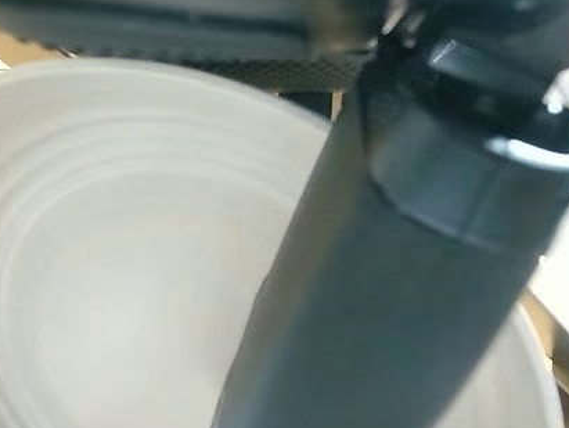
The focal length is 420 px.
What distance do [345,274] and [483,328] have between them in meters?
0.020

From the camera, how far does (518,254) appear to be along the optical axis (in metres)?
0.052

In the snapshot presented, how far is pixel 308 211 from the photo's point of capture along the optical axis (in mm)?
61

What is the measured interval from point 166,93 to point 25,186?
68 millimetres

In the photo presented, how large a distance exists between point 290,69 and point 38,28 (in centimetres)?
3.7

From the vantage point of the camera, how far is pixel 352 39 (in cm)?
5.9

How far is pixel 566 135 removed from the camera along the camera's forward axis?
52 mm

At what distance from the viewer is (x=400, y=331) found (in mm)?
57

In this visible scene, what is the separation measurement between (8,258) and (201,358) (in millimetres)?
71

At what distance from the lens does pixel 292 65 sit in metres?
0.068

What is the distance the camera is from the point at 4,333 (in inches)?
6.07

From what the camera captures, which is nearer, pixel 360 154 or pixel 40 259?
pixel 360 154

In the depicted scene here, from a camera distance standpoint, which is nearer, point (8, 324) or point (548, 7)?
point (548, 7)

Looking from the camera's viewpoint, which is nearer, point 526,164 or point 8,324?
point 526,164

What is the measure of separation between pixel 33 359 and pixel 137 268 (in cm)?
6.2

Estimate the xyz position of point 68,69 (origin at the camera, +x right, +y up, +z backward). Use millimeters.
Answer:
(-41, 27, -81)

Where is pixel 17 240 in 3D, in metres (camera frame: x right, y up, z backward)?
(-0.085, -0.008, -0.138)

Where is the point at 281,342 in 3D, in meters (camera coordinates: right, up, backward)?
(0.000, -0.019, -0.061)

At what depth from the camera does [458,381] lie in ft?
0.201

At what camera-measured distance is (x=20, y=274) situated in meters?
0.146

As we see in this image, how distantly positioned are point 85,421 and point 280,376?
135mm
